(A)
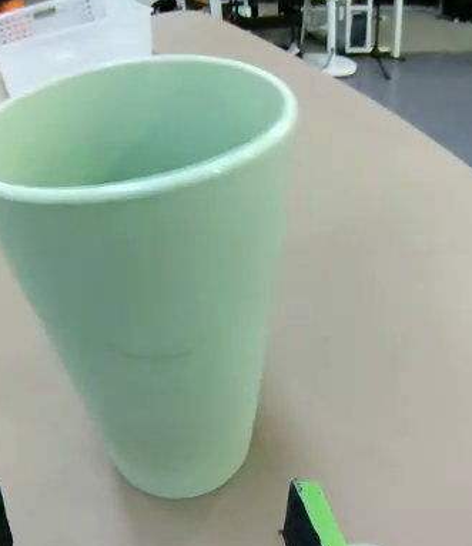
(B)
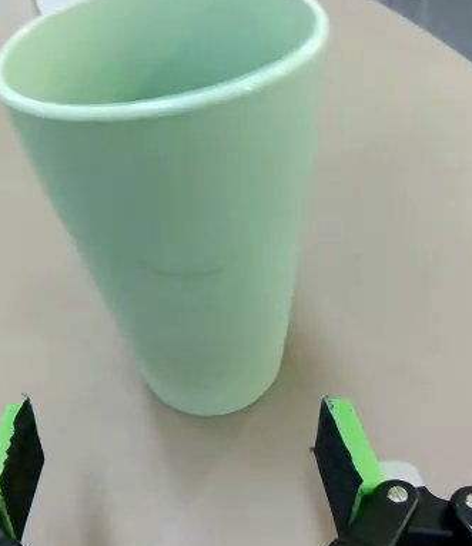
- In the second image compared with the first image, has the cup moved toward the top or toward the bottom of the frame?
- Toward the top
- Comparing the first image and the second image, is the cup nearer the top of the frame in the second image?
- Yes
